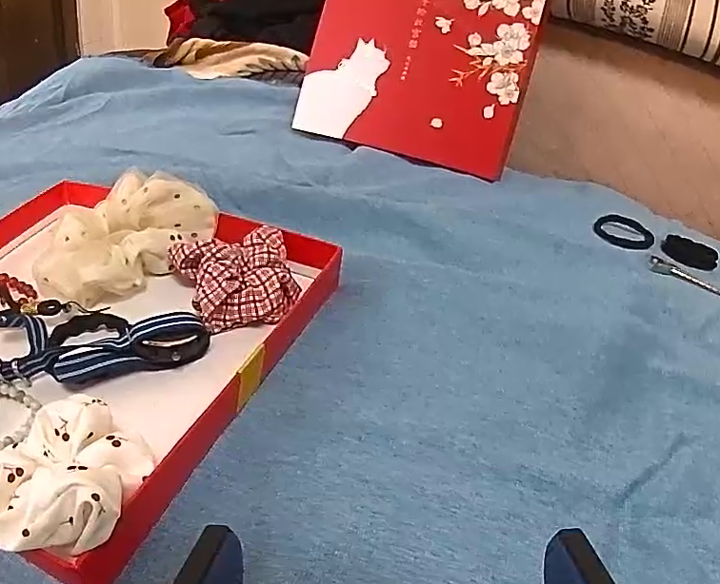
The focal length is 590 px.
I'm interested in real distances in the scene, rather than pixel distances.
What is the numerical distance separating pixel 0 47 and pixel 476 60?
39.67 inches

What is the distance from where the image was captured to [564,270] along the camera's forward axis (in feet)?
1.389

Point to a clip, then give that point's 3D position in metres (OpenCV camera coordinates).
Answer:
[694, 277], at (0.282, -0.022, 0.441)

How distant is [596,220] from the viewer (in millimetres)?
505

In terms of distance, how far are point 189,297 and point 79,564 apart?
20.4 cm

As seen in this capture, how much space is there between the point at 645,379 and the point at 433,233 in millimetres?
194

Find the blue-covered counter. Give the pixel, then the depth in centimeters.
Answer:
(499, 413), 30.4 centimeters

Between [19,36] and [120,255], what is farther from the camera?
[19,36]

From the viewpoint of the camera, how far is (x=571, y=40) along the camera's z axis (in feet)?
1.915

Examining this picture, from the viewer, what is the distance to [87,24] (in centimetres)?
113.8

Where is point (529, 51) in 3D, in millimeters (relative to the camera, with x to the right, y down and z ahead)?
(159, -241, 524)

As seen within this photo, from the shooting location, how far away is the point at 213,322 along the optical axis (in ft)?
1.084

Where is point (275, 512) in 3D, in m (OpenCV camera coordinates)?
(-0.038, 0.096, 0.244)

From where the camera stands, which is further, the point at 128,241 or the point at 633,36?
the point at 633,36

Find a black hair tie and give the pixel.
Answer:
(625, 229)

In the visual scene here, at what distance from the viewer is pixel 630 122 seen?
58.0cm

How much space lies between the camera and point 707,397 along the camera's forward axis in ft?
1.061

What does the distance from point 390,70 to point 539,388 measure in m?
0.392

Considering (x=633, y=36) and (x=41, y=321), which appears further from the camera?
(x=633, y=36)

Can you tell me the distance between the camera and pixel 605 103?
0.587 m
